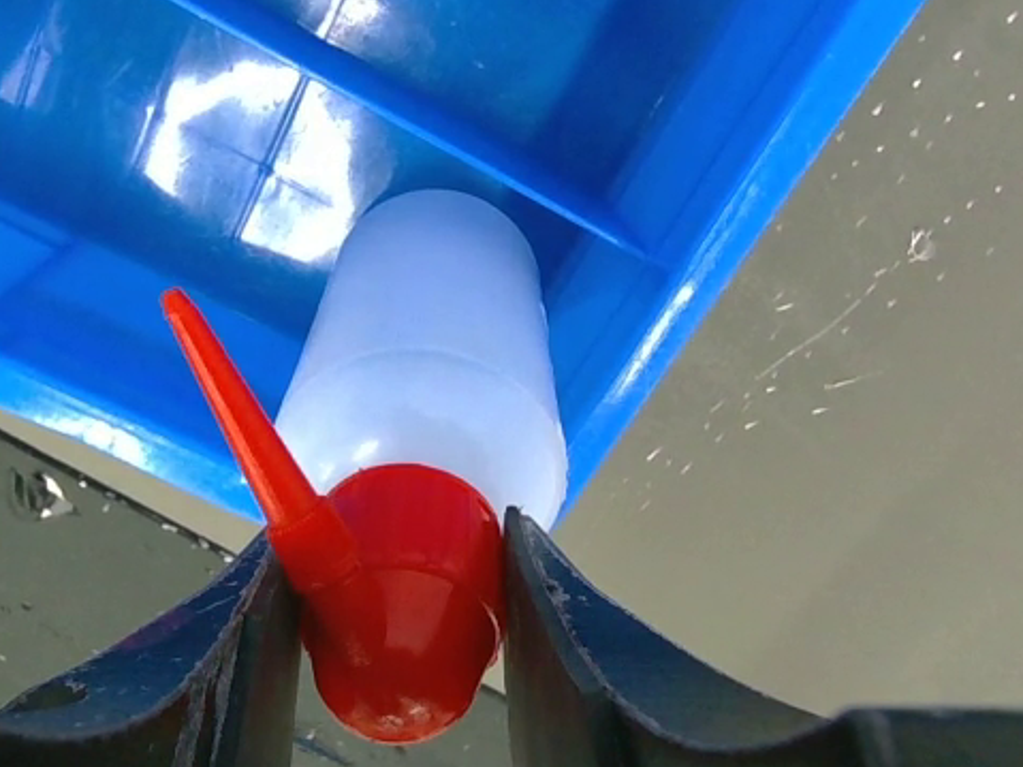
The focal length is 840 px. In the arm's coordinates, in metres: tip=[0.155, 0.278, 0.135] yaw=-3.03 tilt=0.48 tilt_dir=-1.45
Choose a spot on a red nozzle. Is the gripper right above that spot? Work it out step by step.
Red nozzle: at (394, 558)
Going straight down, the gripper lands at: (408, 531)
Error right in the picture: about -0.001 m
Error up in the picture: about 0.012 m (as if seen from straight overhead; perspective puts the point's pixel below the landing spot)
Picture right, in the arm's axes = (cos(yaw), sin(yaw)) = (cos(-3.03), sin(-3.03)) = (-0.994, -0.111)
Picture up, in the arm's axes = (-sin(yaw), cos(yaw)) = (0.111, -0.994)
Move = error right * picture right + error up * picture up = -0.001 * (-0.994, -0.111) + 0.012 * (0.111, -0.994) = (0.002, -0.012) m
Target = tip + move = (0.155, 0.278) + (0.002, -0.012) = (0.157, 0.266) m
Length of the move = sqrt(0.002^2 + (-0.012)^2) = 0.012 m
Lined up (within 0.02 m)? 0.012 < 0.02, so yes
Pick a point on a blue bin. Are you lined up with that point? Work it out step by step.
Blue bin: at (33, 112)
Going straight down, the gripper lands at: (408, 531)
Error right in the picture: about -0.108 m
Error up in the picture: about 0.064 m
Picture right, in the arm's axes = (cos(yaw), sin(yaw)) = (cos(-3.03), sin(-3.03)) = (-0.994, -0.111)
Picture up, in the arm's axes = (-sin(yaw), cos(yaw)) = (0.111, -0.994)
Move = error right * picture right + error up * picture up = -0.108 * (-0.994, -0.111) + 0.064 * (0.111, -0.994) = (0.114, -0.052) m
Target = tip + move = (0.155, 0.278) + (0.114, -0.052) = (0.269, 0.226) m
Length of the move = sqrt(0.114^2 + (-0.052)^2) = 0.125 m
Lined up (within 0.02 m)? 0.125 >= 0.02, so no
